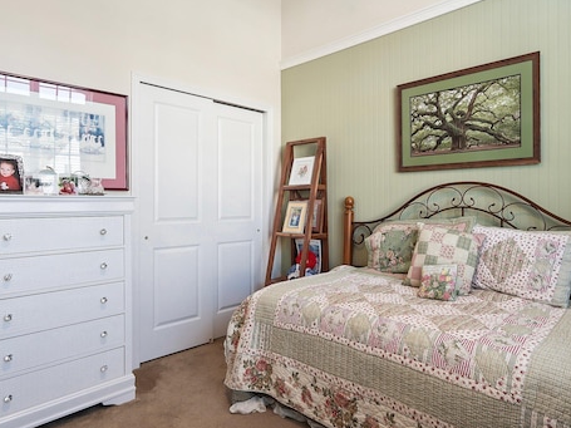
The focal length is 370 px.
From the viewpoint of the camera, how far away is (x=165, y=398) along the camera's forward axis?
222cm

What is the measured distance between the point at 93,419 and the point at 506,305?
7.06 feet

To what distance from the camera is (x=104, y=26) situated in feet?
8.49

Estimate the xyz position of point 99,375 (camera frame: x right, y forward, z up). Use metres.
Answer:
(-1.00, 2.13, -0.89)

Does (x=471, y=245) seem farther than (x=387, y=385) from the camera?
Yes

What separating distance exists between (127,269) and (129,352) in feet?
1.58

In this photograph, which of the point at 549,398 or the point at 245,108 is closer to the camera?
the point at 549,398

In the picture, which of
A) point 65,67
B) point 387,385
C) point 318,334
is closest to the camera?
point 387,385

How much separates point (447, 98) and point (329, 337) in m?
1.77

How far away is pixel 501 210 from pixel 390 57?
4.58ft

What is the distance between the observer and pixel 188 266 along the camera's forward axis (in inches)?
120

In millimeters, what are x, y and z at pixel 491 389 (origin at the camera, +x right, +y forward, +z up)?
(681, 1161, -582)

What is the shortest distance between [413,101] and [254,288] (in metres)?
2.11

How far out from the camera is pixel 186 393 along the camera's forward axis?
7.44 feet

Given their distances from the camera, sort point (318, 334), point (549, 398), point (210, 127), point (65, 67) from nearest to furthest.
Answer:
point (549, 398) → point (318, 334) → point (65, 67) → point (210, 127)

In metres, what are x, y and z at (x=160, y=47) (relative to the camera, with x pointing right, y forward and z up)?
(-0.89, 2.83, 1.20)

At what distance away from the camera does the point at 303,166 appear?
329 cm

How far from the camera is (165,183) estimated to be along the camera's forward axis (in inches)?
114

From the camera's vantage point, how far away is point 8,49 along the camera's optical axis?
2.25 meters

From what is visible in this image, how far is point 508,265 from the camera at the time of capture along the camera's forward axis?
1817mm

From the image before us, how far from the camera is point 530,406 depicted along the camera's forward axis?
1.08 m

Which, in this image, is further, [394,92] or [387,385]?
[394,92]

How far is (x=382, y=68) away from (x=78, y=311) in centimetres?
256
